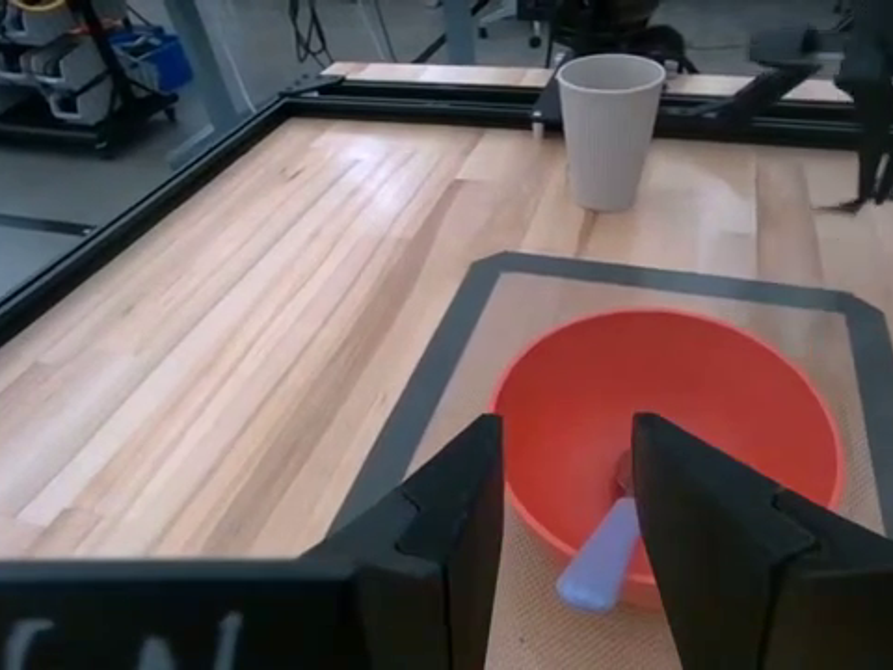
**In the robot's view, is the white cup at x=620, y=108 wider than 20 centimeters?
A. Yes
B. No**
B. No

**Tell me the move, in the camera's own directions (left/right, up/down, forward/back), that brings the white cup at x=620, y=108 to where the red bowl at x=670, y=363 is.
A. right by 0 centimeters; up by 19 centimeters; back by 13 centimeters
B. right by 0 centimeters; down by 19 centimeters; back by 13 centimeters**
B. right by 0 centimeters; down by 19 centimeters; back by 13 centimeters

